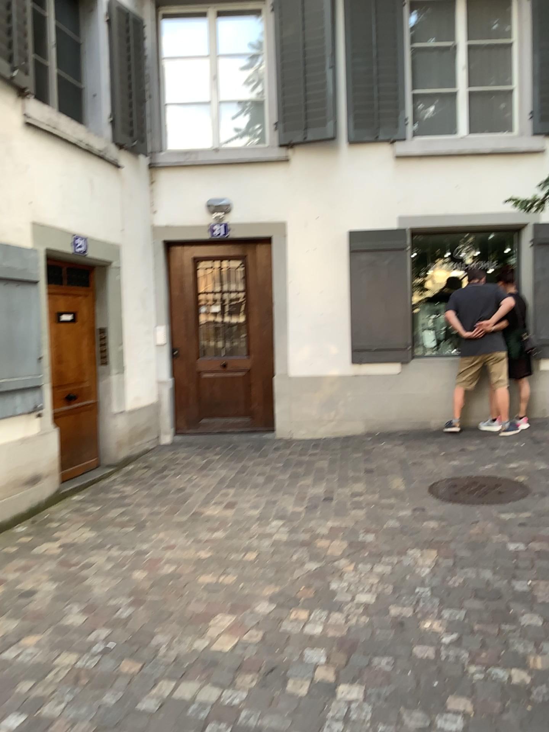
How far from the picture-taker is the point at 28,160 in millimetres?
4633

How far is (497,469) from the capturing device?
4.82 m

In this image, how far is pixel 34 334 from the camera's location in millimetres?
4418

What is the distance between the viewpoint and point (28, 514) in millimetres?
4574

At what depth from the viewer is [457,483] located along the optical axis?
180 inches

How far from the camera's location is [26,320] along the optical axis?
4.39 meters

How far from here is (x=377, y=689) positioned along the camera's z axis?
2324mm

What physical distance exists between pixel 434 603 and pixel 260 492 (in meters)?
2.05

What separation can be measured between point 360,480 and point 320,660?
242cm

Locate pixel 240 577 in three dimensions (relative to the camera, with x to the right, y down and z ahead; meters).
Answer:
(-0.19, 1.15, 3.30)

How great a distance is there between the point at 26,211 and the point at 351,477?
324 cm

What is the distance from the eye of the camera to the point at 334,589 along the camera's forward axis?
311 centimetres

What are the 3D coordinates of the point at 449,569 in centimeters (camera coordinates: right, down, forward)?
(92, 109, 324)

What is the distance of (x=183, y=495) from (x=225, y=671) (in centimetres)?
244

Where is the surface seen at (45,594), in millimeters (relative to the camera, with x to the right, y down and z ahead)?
(-1210, 1215, 3215)

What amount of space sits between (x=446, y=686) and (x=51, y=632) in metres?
1.76

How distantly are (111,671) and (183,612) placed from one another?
1.66 ft

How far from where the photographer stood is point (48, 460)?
4836mm
